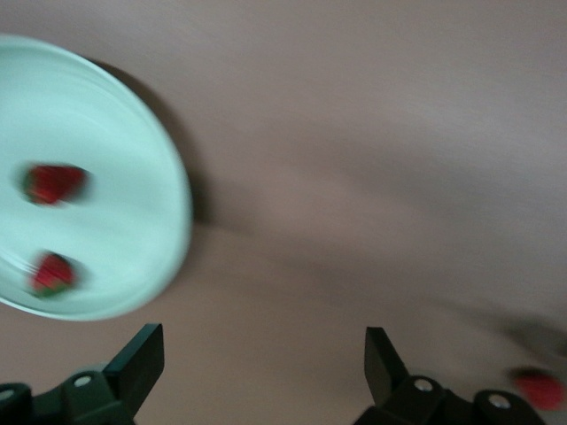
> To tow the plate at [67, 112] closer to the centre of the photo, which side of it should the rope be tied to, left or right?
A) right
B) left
A
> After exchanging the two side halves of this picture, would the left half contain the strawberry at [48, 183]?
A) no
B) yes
A
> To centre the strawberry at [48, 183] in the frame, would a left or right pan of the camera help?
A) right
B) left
B
